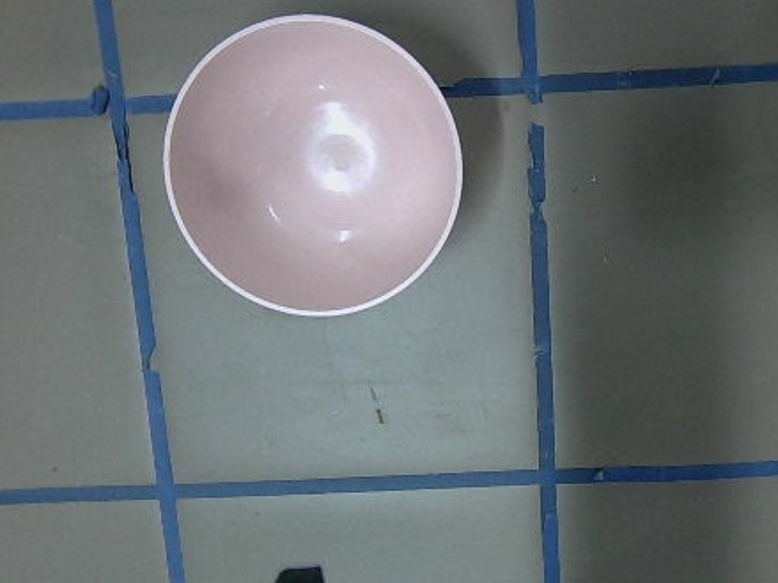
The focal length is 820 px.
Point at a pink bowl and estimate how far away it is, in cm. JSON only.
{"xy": [314, 156], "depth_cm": 46.6}
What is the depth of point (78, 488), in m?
0.513
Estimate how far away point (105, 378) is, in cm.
49.9
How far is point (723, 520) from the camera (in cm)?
51.1
